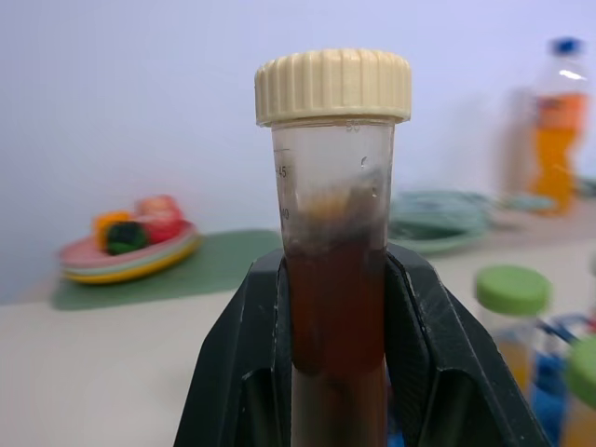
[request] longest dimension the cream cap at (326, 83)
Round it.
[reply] Roughly 0.03 m
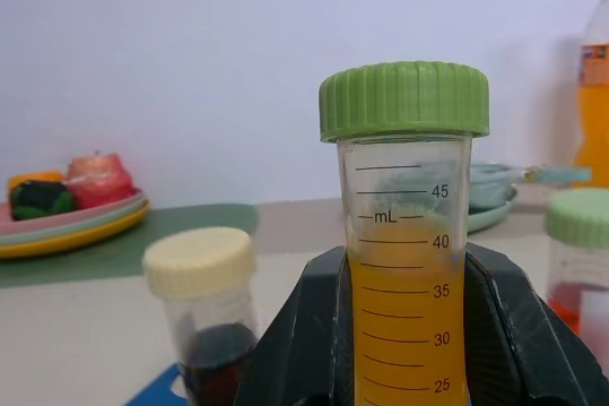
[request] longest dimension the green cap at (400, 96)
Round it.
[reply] Roughly 0.03 m
